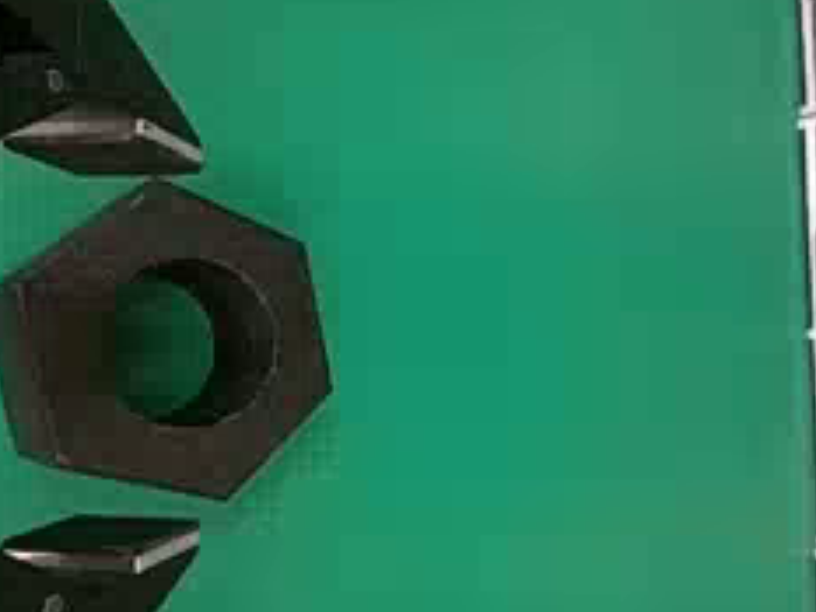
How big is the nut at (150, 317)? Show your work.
Real size ~ 8.5 cm
Edges: (124, 199), (190, 492)
Size in the image = sqrt((190 - 124)**2 + (492 - 199)**2) = 300 px
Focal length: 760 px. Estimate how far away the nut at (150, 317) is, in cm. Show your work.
Depth = focal length * real size / size in the image = 760 * 8.5 / 300 = 21.5 cm
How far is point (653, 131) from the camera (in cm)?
45.7
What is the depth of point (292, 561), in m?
0.296
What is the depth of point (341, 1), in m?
0.317
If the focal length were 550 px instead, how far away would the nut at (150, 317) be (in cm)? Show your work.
Depth = focal length * real size / size in the image = 550 * 8.5 / 300 = 15.6 cm
